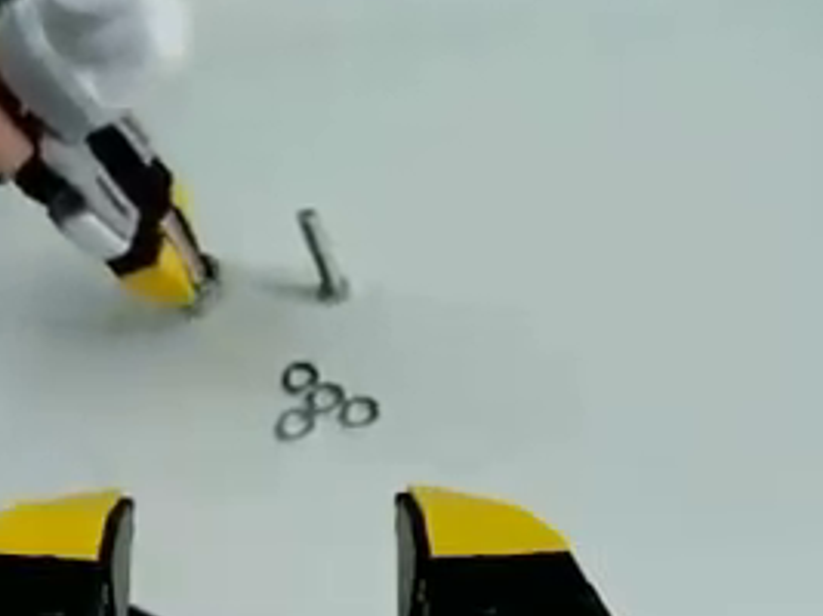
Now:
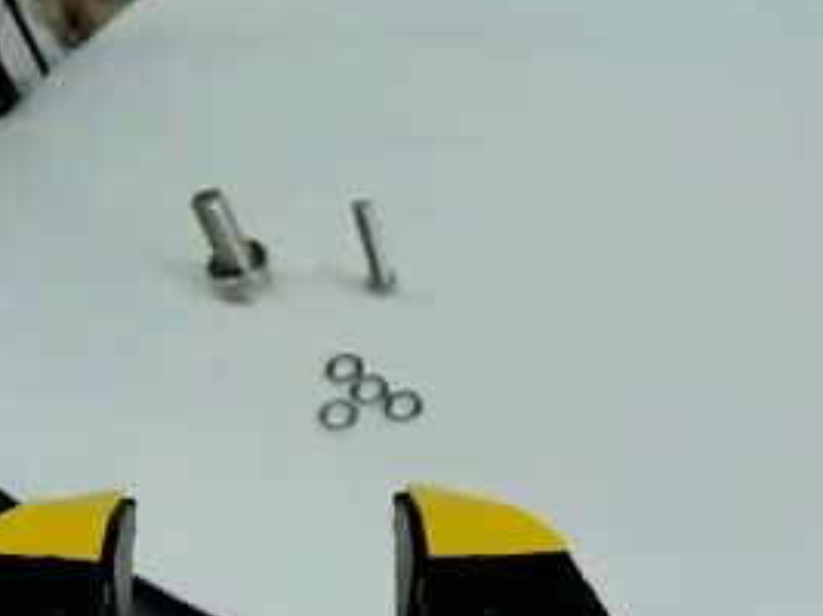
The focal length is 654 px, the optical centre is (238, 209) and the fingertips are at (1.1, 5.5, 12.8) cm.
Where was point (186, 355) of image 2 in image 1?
[142, 372]
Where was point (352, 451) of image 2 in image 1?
[309, 460]
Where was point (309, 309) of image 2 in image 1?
[262, 320]
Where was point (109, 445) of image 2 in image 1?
[73, 464]
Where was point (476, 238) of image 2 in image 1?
[426, 240]
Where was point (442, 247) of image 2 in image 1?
[392, 251]
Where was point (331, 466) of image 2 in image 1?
[292, 477]
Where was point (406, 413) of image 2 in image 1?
[362, 419]
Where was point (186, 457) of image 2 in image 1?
[149, 473]
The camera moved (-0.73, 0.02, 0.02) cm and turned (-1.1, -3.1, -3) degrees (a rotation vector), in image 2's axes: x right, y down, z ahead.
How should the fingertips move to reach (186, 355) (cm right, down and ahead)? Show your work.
Match in image 1: (142, 372)
Lens distortion: too large to triangulate
Estimated depth ≈ 36.2 cm
Right of the camera = (x − centre x) × depth / focal length = (186 − 238) × 36.2 / 654 = -2.9 cm
Down from the camera = (y − centre y) × depth / focal length = (355 − 209) × 36.2 / 654 = 8.1 cm
From the fingertips = (right, down, depth) − fingertips = (-2.9, 8.1, 36.2) − (1.1, 5.5, 12.8) = (-4.0, 2.6, 23.4) cm
Between the fingers? no
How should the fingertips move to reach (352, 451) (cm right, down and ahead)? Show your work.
Match in image 1: (309, 460)
Lens distortion: too large to triangulate
Estimated depth ≈ 28.0 cm
Right of the camera ≈ 5.2 cm
Down from the camera ≈ 11.0 cm
From the fingertips = (right, down, depth) − fingertips = (5.2, 11.0, 28.0) − (1.1, 5.5, 12.8) = (4.1, 5.5, 15.2) cm
Between the fingers? no
